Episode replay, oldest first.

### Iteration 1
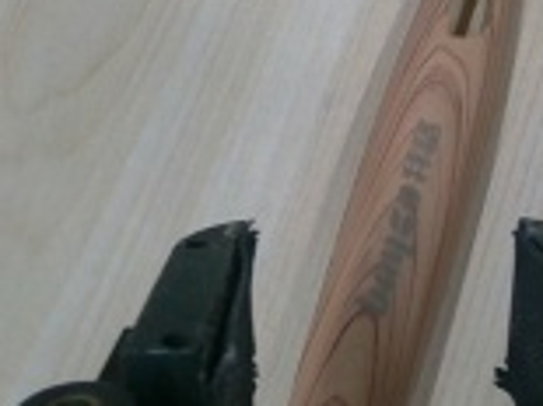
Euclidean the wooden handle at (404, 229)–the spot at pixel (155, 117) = 7cm.
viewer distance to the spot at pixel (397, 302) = 14cm.
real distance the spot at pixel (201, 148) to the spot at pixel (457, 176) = 6cm.

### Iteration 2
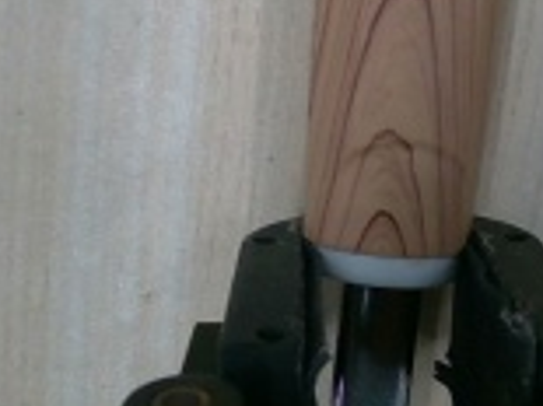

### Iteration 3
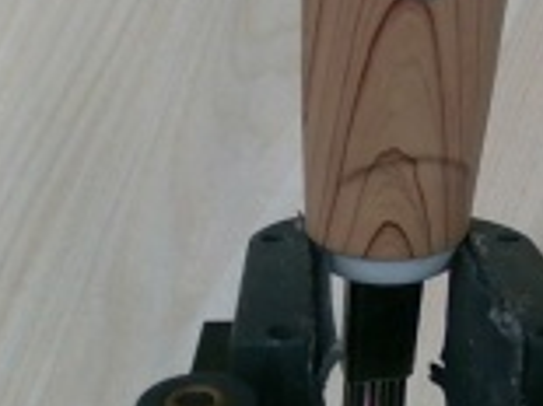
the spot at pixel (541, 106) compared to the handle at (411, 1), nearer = The handle at (411, 1).
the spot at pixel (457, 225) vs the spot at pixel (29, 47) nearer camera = The spot at pixel (457, 225).
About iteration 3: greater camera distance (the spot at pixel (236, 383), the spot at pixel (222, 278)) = The spot at pixel (222, 278).
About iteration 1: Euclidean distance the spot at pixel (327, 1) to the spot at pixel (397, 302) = 8cm.
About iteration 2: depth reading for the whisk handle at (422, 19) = 8cm.
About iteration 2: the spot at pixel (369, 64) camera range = 8cm.
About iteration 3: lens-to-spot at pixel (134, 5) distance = 24cm.
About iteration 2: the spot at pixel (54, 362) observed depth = 12cm.
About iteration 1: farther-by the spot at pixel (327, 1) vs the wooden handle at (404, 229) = 3cm.
